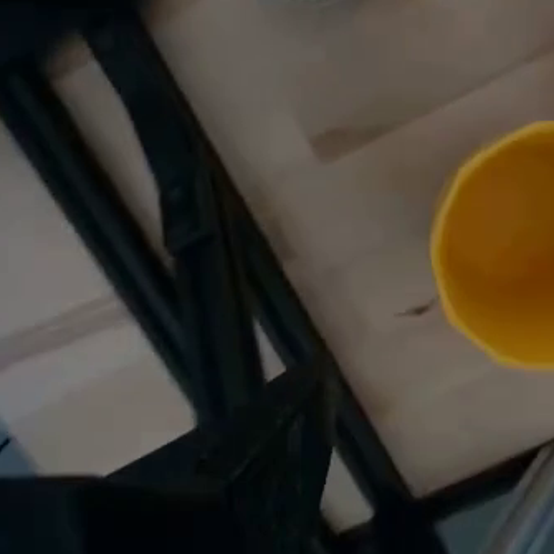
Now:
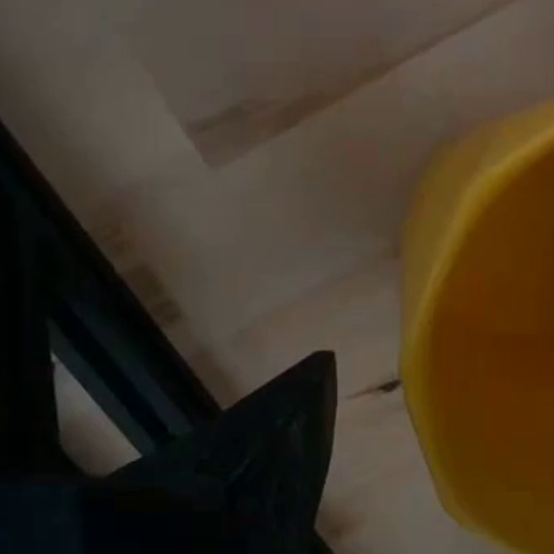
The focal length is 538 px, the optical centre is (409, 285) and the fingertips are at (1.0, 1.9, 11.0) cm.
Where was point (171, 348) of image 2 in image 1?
[289, 275]
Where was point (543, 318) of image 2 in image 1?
[524, 270]
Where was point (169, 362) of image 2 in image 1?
[287, 287]
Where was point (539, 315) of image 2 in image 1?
[522, 267]
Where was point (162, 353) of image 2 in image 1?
[285, 276]
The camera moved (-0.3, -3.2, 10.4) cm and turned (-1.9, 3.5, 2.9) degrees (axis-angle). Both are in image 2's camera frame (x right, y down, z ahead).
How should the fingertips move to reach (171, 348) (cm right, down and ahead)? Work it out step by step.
Match in image 1: (289, 275)
Lens distortion: small
Without the rotation = (289, 275) rotated by (1.9, -3.5, -2.9) degrees = (253, 264)
Disparity in y = 264 - 348 = -84 px
Pixels from centre = 264 - 285 = -21 px
Depth = (focal length · move down - pixels from centre · move ahead) / disparity = (538 · (-3.2) - (-21) · 10.4) / (-84) = (-1721.6 - (-218.4)) / (-84) = -1503.2 / (-84) = 17.9 cm
Right of the camera = (x - centre x) · depth / focal length = (171 - 409) · 17.9 / 538 = -7.9 cm
Down from the camera = (y - centre y) · depth / focal length = (348 - 285) · 17.9 / 538 = 2.1 cm
Offset = (right, down, depth) - fingertips = (-7.9, 2.1, 17.9) - (1.0, 1.9, 11.0) = (-8.9, 0.2, 6.9) cm
Would closing now pinch that exact spot? no
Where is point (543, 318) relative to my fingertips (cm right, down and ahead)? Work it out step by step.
Match in image 1: (524, 270)
Lens distortion: small
Without the rotation = (524, 270) rotated by (1.9, -3.5, -2.9) degrees = (489, 247)
Disparity in y = 247 - 318 = -71 px
Pixels from centre = 247 - 285 = -38 px
Depth = (focal length · move down - pixels from centre · move ahead) / disparity = (538 · (-3.2) - (-38) · 10.4) / (-71) = (-1721.6 - (-395.2)) / (-71) = -1326.4 / (-71) = 18.7 cm
Right of the camera = (x - centre x) · depth / focal length = (543 - 409) · 18.7 / 538 = 4.7 cm
Down from the camera = (y - centre y) · depth / focal length = (318 - 285) · 18.7 / 538 = 1.1 cm
Offset = (right, down, depth) - fingertips = (4.7, 1.1, 18.7) - (1.0, 1.9, 11.0) = (3.7, -0.8, 7.7) cm
Would closing now pinch that exact spot? no
